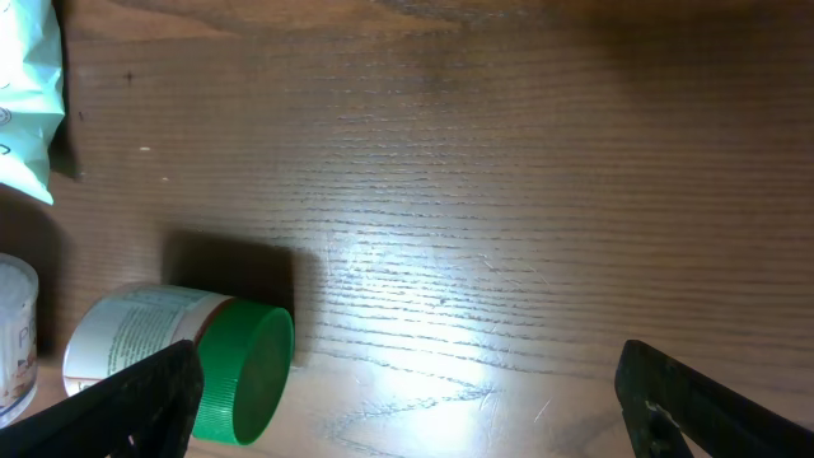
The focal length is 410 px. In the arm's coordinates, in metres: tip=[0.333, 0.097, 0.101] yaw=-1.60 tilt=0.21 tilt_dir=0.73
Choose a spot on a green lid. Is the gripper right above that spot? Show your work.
Green lid: pixel (247, 341)
Where the gripper would land: (438, 236)
Gap right in the image ≈ -0.081 m
Gap up in the image ≈ -0.039 m
Image right, in the arm's axes = (cos(yaw), sin(yaw)) = (cos(-1.60), sin(-1.60)) = (-0.029, -1.000)
Image up, in the arm's axes = (-sin(yaw), cos(yaw)) = (1.000, -0.029)
Move = gap right * image right + gap up * image up = -0.081 * (-0.029, -1.000) + (-0.039) * (1.000, -0.029) = (-0.037, 0.082) m
Target = tip + move = (0.333, 0.097) + (-0.037, 0.082) = (0.296, 0.179) m
Distance to move = sqrt((-0.037)^2 + 0.082^2) = 0.090 m
Lined up (within 0.02 m)? 0.090 >= 0.02, so no
